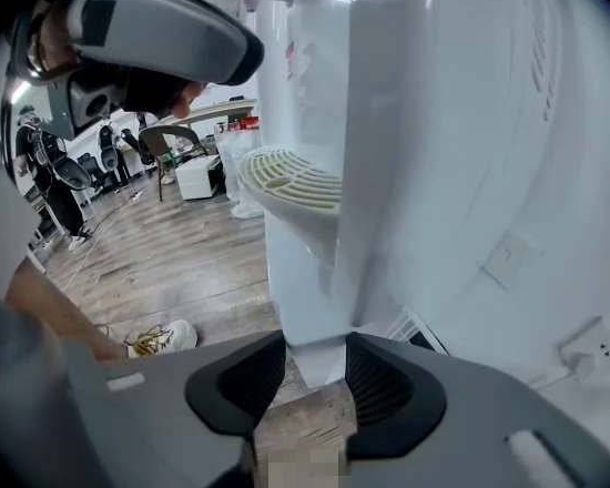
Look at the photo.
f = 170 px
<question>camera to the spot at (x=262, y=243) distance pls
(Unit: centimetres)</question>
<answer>74.8 cm</answer>
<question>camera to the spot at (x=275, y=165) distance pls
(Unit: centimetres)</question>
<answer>13.7 cm</answer>
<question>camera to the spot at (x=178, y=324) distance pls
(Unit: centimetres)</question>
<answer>43.5 cm</answer>
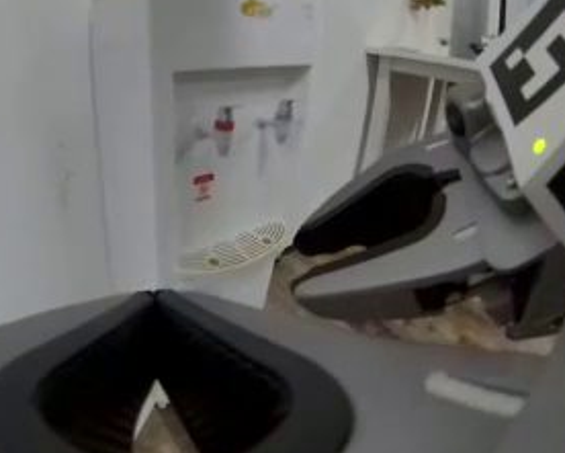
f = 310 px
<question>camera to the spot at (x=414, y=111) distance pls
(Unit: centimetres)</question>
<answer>160.0 cm</answer>
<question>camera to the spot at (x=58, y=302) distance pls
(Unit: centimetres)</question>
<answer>60.5 cm</answer>
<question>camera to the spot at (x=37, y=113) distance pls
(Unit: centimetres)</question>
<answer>38.2 cm</answer>
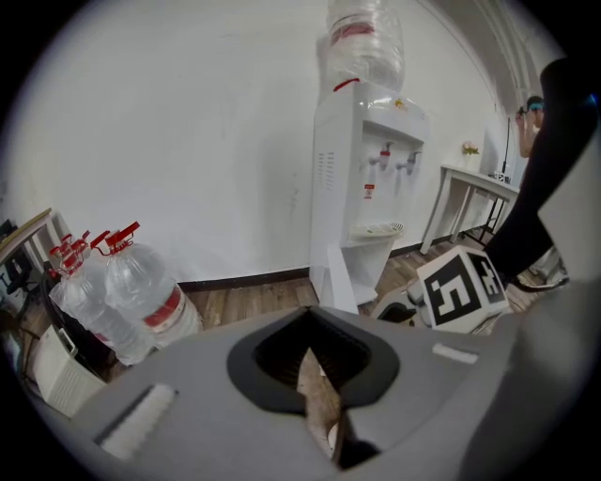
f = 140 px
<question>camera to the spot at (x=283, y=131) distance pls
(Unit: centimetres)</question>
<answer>43.5 cm</answer>
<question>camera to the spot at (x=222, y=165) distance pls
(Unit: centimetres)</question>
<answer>44.1 cm</answer>
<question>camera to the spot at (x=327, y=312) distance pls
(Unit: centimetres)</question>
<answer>9.3 cm</answer>
